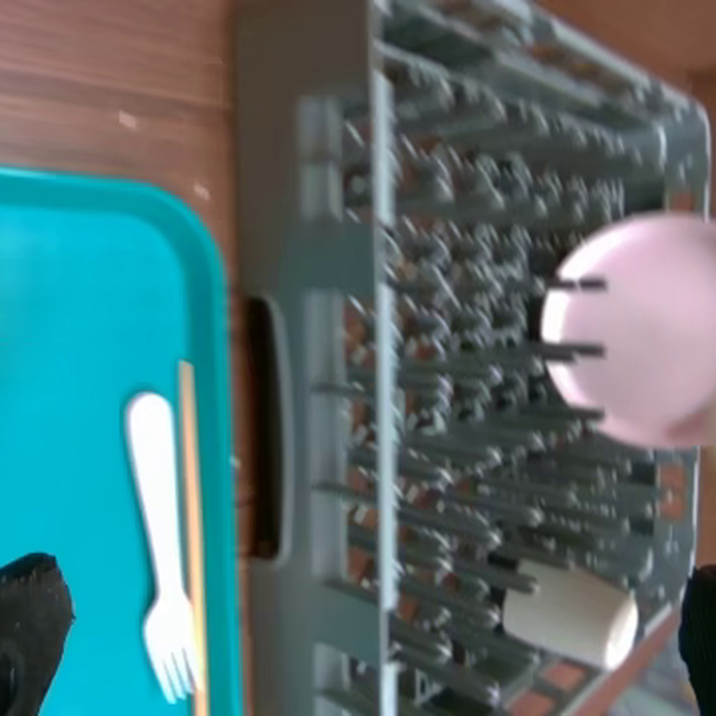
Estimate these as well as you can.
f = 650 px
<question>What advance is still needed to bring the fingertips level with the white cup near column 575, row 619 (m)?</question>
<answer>The white cup near column 575, row 619 is 0.280 m ahead.</answer>
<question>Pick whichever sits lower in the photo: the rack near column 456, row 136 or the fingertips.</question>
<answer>In the photo, the fingertips appear lower than the rack near column 456, row 136.</answer>
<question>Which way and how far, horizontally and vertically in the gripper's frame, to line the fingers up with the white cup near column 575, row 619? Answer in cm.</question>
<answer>It's 15.2 cm to the right and 31.7 cm down.</answer>
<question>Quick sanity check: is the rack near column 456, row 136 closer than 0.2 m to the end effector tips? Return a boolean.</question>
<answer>false</answer>
